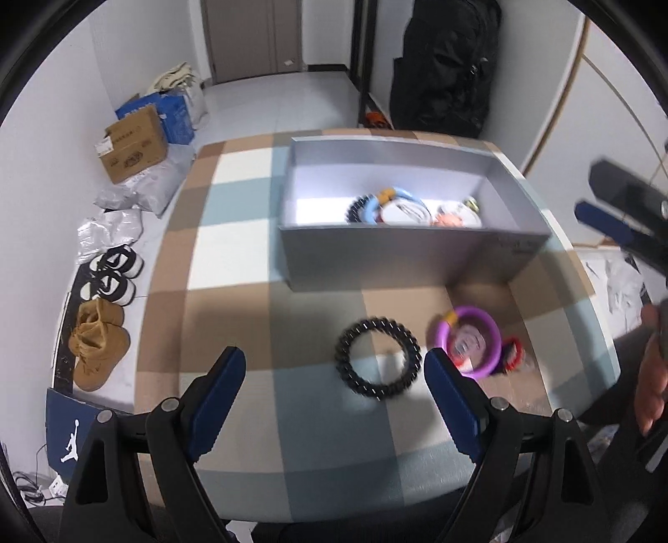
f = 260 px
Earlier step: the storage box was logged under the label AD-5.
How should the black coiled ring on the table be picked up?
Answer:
Pinch it gently across its sides
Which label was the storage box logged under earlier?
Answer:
The storage box was logged under the label AD-5.
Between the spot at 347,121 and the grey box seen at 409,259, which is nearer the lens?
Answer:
the grey box seen at 409,259
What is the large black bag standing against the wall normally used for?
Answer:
Carrying belongings on the back
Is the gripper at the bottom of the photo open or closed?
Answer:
The gripper is open, with its two fingers apart.
